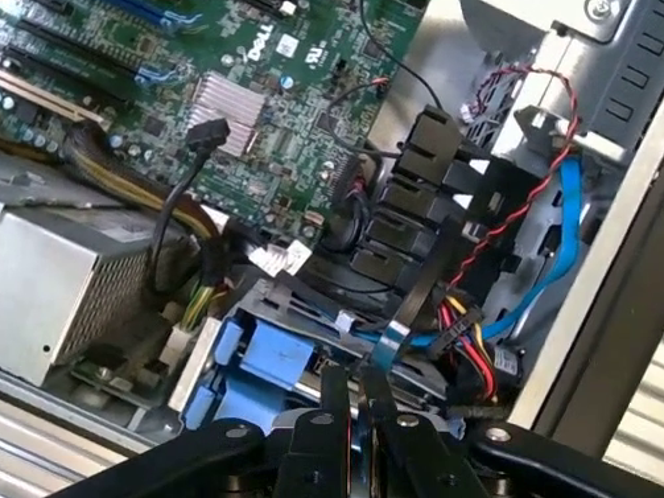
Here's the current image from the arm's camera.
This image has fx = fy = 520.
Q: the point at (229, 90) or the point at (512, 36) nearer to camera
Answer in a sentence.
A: It looks like the point at (512, 36) is nearer.
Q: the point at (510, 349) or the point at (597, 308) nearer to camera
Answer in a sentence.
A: It looks like the point at (597, 308) is nearer.
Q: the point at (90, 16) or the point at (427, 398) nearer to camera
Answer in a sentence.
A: It looks like the point at (427, 398) is nearer.
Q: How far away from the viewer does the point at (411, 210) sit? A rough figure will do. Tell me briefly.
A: Somewhere near 29 cm.
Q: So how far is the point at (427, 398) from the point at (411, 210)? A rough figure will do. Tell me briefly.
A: Just about 10 cm.
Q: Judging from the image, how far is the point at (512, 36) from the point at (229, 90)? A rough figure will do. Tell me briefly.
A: Estimated: 18 cm.
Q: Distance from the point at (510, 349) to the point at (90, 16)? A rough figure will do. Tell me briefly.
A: Looks like 34 cm.
